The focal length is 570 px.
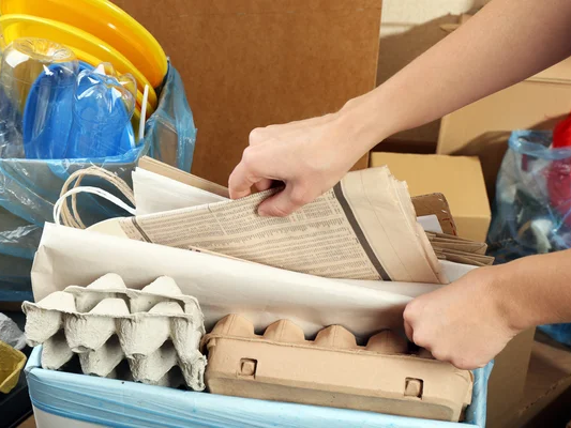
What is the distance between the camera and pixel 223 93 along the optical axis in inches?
53.3

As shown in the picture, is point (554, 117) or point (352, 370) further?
point (554, 117)

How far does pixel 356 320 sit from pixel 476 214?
0.86 meters

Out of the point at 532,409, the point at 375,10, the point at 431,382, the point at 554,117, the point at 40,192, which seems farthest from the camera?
the point at 554,117

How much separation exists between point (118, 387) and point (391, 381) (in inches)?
9.4

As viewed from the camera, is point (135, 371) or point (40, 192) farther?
point (40, 192)

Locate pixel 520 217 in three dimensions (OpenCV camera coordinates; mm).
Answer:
(575, 9, 1404)

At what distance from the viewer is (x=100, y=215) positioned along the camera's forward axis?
798 millimetres

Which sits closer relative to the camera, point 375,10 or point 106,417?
point 106,417

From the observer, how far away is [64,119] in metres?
0.76

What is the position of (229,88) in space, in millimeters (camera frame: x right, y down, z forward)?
(-131, -295, 1342)

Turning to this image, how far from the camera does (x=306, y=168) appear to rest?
1.75 ft

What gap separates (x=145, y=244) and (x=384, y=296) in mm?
227

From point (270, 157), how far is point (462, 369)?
25 centimetres

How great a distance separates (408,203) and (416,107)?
0.12 meters

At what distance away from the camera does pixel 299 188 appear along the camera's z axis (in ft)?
1.70

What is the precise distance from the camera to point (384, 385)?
49cm

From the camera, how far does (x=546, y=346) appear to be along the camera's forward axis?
4.45 ft

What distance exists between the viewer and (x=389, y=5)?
1.68m

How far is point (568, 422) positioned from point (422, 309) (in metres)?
0.62

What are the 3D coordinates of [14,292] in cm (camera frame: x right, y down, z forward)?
(-41, 12, 86)

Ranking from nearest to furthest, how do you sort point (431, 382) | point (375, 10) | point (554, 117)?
point (431, 382), point (375, 10), point (554, 117)

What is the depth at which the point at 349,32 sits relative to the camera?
1.24 m
